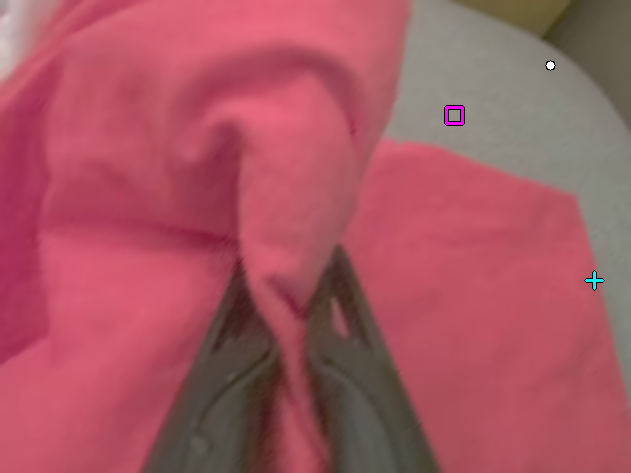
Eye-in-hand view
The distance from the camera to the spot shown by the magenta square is thirty-four centimetres.
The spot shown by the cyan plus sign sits twenty-nine centimetres from the camera.
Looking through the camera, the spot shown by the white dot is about forty-three centimetres away.
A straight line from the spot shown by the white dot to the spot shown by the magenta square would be fourteen centimetres long.
